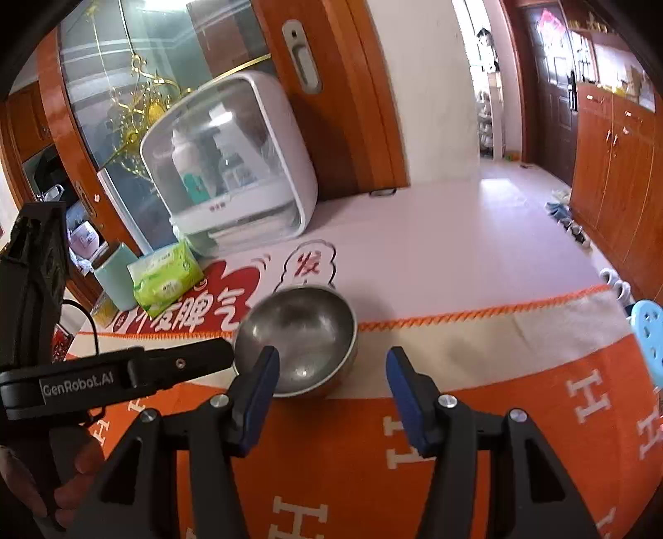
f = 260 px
The distance from the camera to the cloth @ (332, 456) is 16.9 centimetres.
By my estimate, the pale green cup @ (116, 278) is 37.7 centimetres from the camera.
The image puts the bowl @ (298, 336) at a depth of 22.3 centimetres.
The camera sees pixel (454, 302) at a depth of 24.3 centimetres.
Of the green tissue pack @ (166, 282) and the worktop @ (434, 249), the one nearer the lens is the worktop.
The range from the camera to the white dish cabinet @ (232, 166) is 34.6 centimetres.
Of pixel (291, 200) and pixel (524, 253), the shallower in depth is pixel (524, 253).
The range from the camera to pixel (141, 338) is 34.1 centimetres.
